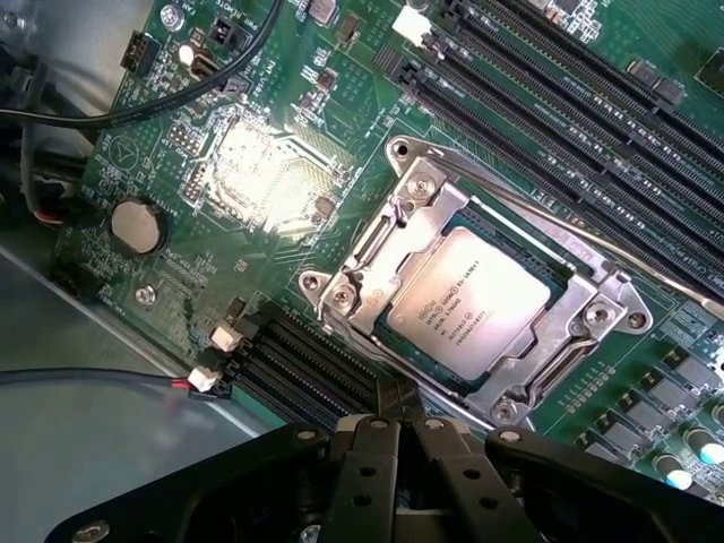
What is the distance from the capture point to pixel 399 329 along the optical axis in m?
0.151

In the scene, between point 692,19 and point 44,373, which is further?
point 44,373

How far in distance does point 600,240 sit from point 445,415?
0.080 meters

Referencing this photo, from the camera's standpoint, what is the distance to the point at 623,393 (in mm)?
149

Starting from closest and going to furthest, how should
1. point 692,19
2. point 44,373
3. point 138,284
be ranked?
point 692,19
point 44,373
point 138,284

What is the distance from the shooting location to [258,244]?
0.162 metres

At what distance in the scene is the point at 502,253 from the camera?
138 mm

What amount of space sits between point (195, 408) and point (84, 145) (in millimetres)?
117

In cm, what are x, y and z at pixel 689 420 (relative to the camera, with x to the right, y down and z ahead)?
(10.9, 4.8, 14.7)

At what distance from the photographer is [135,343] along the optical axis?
0.178m

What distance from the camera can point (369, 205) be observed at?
15.0 cm

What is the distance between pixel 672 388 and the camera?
139 mm

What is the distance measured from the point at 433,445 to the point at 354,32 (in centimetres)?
12.1

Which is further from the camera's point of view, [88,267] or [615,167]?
[88,267]

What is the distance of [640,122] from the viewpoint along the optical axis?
0.414ft

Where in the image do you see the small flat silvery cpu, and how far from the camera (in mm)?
(471,299), 143 mm

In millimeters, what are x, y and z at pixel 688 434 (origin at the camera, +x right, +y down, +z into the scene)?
(109, 53, 147)

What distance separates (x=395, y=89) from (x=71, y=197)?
0.130 metres
